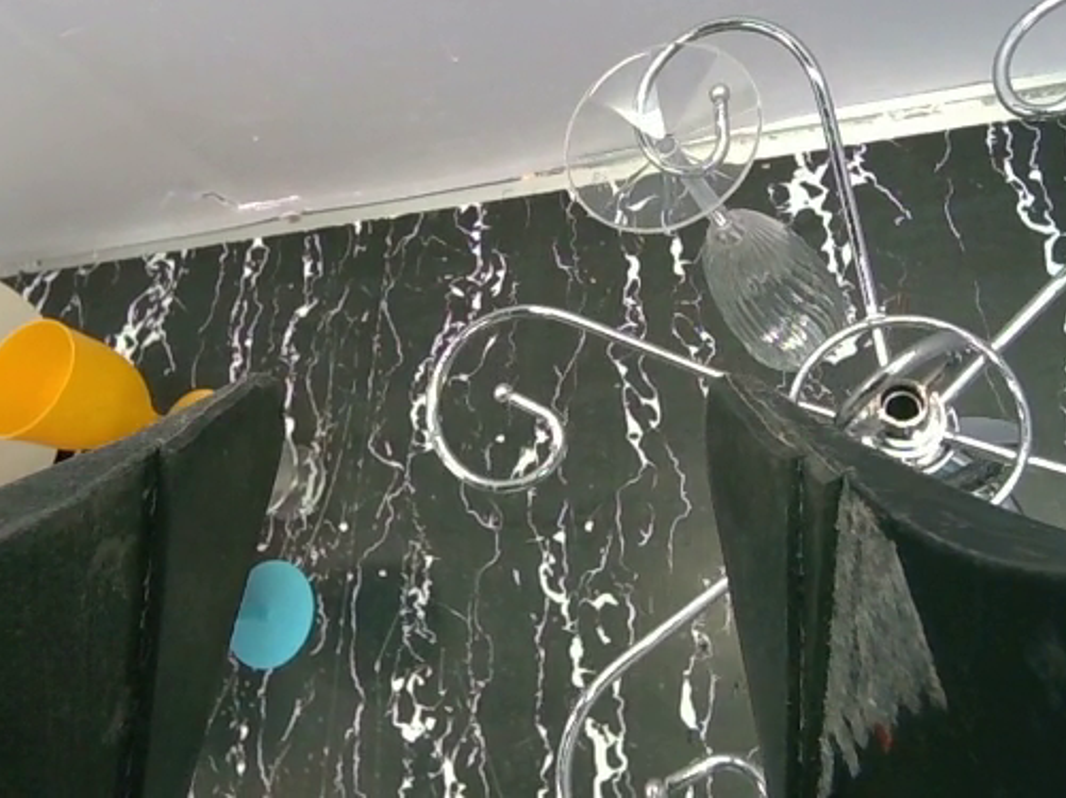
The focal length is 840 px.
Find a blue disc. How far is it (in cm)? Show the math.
Pixel: (273, 622)
Edges: (262, 669), (290, 564)
Size in the image = √((290 − 262)² + (669 − 564)²) = 109 px
Physical size ≈ 7.4 cm
Distance from the camera = focal length × physical size ÷ size in the image = 840 × 7.4 ÷ 109 = 57.0 cm
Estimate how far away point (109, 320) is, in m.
0.78
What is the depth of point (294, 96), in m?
0.62
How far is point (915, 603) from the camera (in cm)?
7.3
